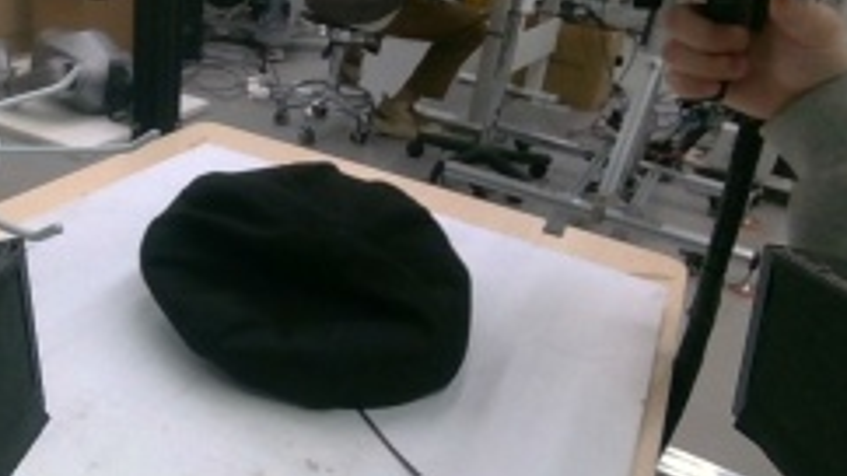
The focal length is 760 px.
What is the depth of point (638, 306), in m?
0.65
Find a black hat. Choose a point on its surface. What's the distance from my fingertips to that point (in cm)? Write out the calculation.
Where the fingertips would meet: pixel (376, 285), depth ≈ 11.4 cm
Black hat: pixel (302, 271), depth ≈ 50.5 cm
Ahead = object depth - fingertip depth = 50.5 - 11.4 = 39.1 cm
Right of the fingertips ≈ -1.6 cm
Down from the fingertips ≈ 1.7 cm
Distance = √(ahead² + right² + down²) = √(39.1² + (-1.6)² + 1.7²) = 39.2 cm
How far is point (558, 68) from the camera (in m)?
3.56
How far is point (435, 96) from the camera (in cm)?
290.5
